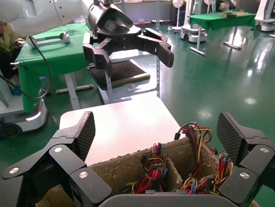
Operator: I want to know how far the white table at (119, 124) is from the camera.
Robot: Around 944 mm.
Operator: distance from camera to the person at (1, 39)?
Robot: Somewhere near 1668 mm.
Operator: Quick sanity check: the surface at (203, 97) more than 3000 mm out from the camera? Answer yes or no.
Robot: no
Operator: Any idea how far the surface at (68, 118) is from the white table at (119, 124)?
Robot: About 284 mm apart.
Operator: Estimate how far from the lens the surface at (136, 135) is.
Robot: Depth: 866 mm.
